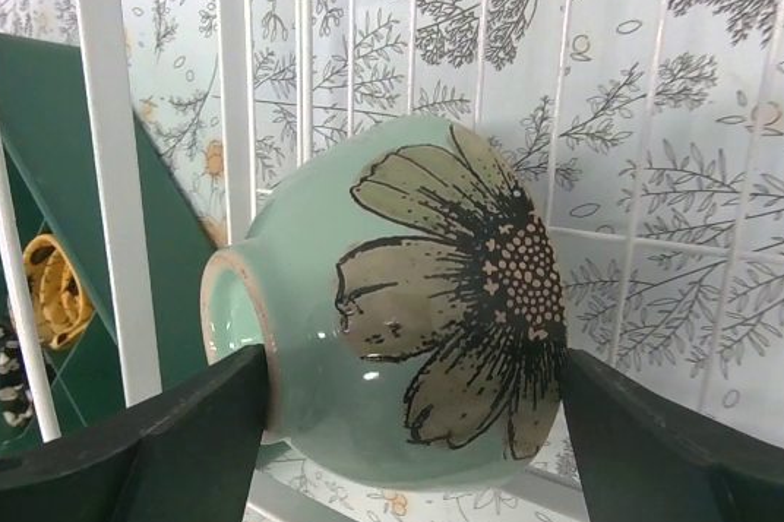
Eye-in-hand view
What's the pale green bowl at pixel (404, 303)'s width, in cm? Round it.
8 centimeters

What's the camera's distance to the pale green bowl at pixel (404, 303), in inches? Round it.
5 inches

